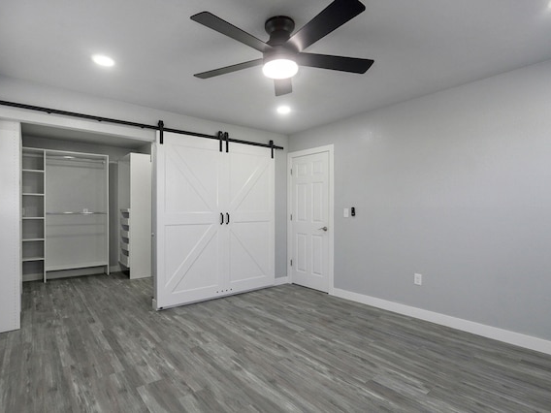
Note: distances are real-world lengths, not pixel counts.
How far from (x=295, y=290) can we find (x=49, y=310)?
3.40m

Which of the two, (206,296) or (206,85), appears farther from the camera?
(206,296)

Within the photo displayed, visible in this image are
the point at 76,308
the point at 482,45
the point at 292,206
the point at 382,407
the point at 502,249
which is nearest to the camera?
the point at 382,407

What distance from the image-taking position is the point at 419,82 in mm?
3201

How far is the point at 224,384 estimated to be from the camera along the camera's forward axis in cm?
223

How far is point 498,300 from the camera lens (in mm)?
3052

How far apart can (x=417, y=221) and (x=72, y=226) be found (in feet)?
19.9

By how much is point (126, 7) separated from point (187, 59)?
73 cm

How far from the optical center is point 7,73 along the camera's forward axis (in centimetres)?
281

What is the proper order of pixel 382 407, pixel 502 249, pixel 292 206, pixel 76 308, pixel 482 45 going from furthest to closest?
pixel 292 206 > pixel 76 308 > pixel 502 249 > pixel 482 45 > pixel 382 407

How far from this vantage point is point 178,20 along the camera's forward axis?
6.85ft

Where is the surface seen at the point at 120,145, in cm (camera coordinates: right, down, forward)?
(-322, -126, 609)

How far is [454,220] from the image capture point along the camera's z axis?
3362 millimetres

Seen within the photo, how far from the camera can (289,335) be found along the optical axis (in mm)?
3091

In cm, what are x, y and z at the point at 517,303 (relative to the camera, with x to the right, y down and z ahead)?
(231, 93, 294)

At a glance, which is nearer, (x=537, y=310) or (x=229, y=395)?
(x=229, y=395)

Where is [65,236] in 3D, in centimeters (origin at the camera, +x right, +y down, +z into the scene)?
(-407, 57, 564)

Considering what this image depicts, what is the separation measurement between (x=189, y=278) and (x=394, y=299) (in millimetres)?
2725

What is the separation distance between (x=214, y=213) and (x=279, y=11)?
2933 millimetres

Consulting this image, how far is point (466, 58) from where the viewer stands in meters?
2.70

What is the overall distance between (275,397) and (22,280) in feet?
18.0

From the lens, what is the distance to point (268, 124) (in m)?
4.71

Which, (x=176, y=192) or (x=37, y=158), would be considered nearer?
(x=176, y=192)
